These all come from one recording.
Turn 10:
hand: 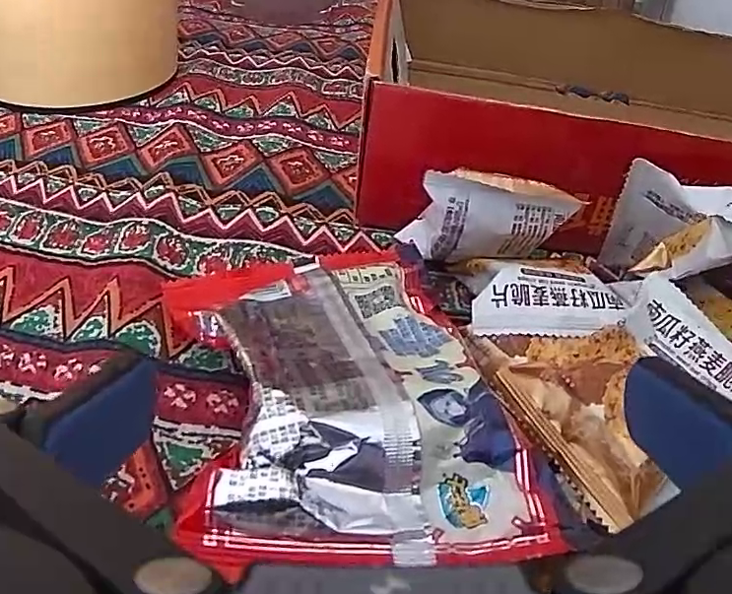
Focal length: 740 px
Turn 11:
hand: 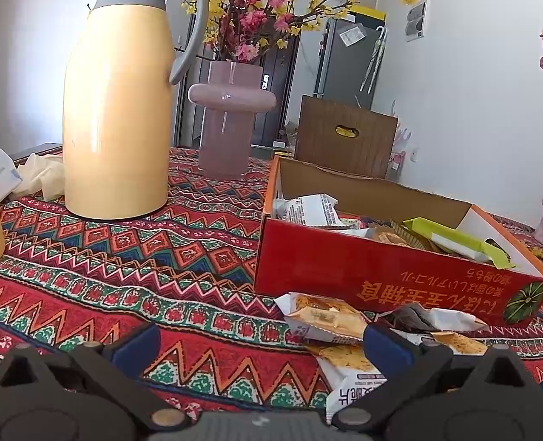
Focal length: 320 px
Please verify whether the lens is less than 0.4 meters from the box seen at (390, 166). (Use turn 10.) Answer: Yep.
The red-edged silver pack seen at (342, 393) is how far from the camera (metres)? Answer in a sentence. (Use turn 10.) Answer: The distance from the camera to the red-edged silver pack seen at (342, 393) is 0.184 meters.
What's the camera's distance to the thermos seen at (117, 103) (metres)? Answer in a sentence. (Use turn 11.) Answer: The thermos seen at (117, 103) lies at roughly 0.284 meters from the camera.
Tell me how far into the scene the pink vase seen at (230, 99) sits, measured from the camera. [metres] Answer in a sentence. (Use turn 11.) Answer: The distance from the camera to the pink vase seen at (230, 99) is 0.472 meters.
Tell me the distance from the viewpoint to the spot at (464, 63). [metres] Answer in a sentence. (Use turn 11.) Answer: Relative to the camera, the spot at (464, 63) sits at a depth of 1.297 meters.
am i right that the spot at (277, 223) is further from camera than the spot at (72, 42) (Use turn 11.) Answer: Nope.
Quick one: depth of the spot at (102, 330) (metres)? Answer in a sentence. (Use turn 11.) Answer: The scene depth at the spot at (102, 330) is 0.183 meters.
